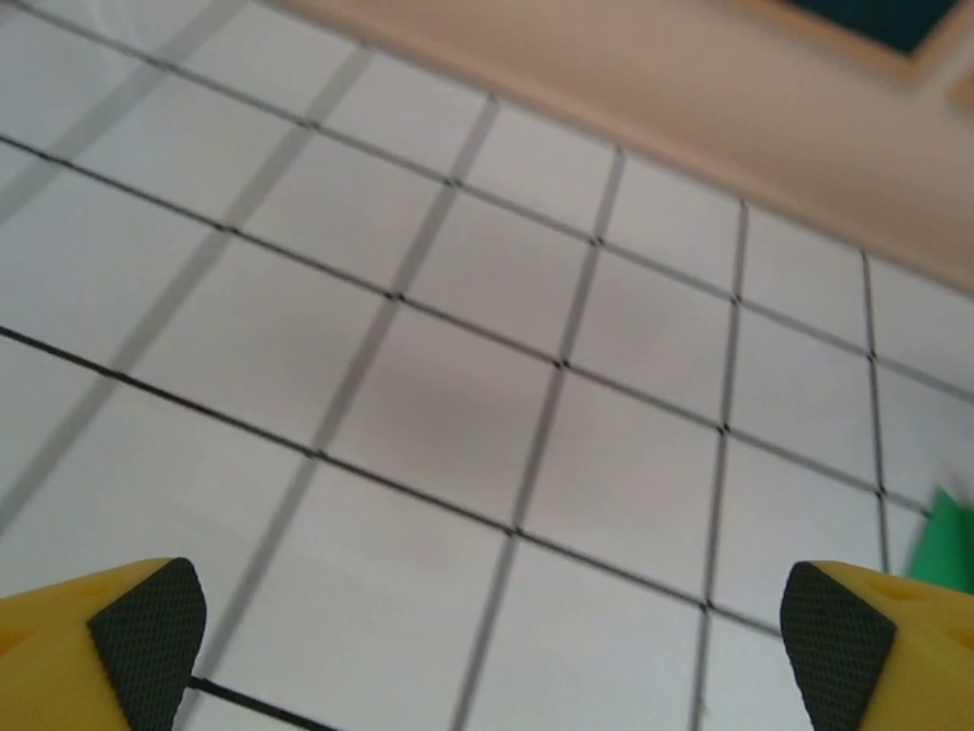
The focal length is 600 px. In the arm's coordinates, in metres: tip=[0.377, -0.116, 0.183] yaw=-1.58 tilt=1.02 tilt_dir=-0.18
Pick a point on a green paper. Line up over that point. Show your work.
Green paper: pixel (941, 562)
Going straight down, the gripper lands at: (374, 672)
Gap right in the picture ≈ 0.304 m
Gap up in the picture ≈ 0.059 m
Picture right, in the arm's axes = (cos(yaw), sin(yaw)) = (cos(-1.58), sin(-1.58)) = (-0.009, -1.000)
Picture up, in the arm's axes = (-sin(yaw), cos(yaw)) = (1.000, -0.009)
Move = gap right × picture right + gap up × picture up = 0.304 × (-0.009, -1.000) + 0.059 × (1.000, -0.009) = (0.056, -0.305) m
Goal = tip + move = (0.377, -0.116) + (0.056, -0.305) = (0.433, -0.421) m
Length of the move = √(0.056² + (-0.305)²) = 0.310 m
Lined up before moving (within 0.02 m)? 0.310 ≥ 0.02, so no
